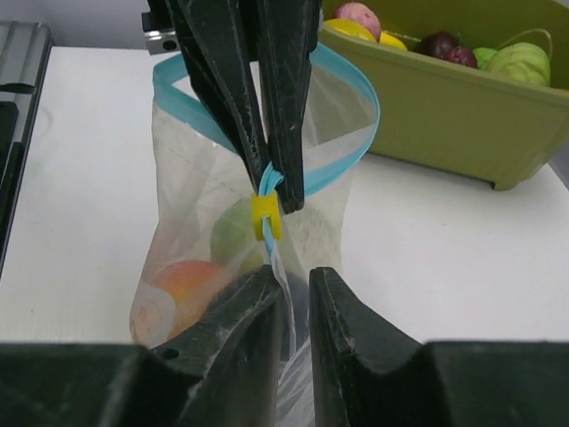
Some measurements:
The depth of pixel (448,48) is 62.3 centimetres.
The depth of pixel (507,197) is 57.3 centimetres.
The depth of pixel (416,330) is 42.5 centimetres.
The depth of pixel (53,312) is 38.8 centimetres.
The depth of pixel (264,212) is 14.9 centimetres.
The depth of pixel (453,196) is 55.7 centimetres.
